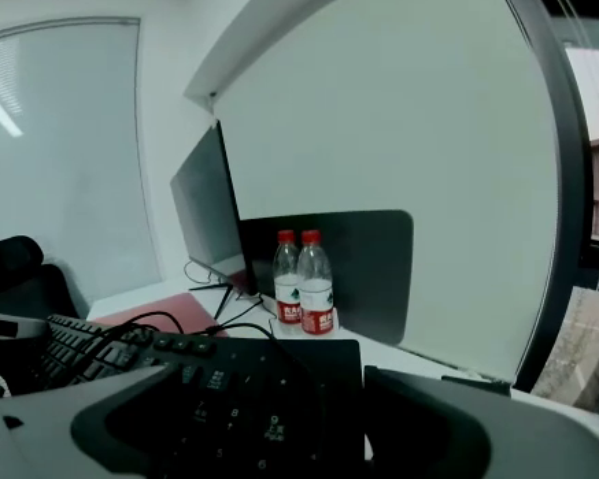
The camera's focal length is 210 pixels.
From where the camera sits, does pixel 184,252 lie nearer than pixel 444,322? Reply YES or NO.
NO
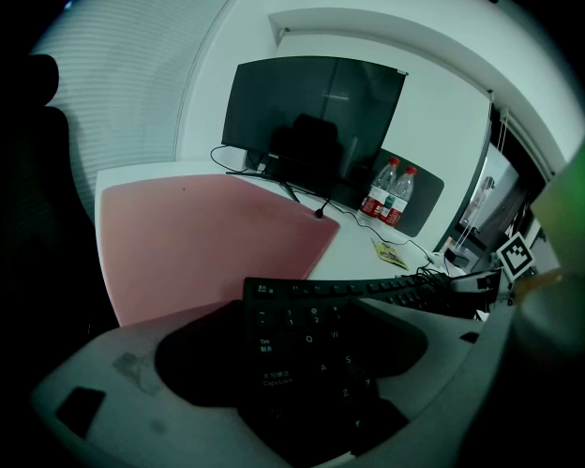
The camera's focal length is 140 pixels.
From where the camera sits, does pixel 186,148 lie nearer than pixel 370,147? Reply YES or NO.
NO
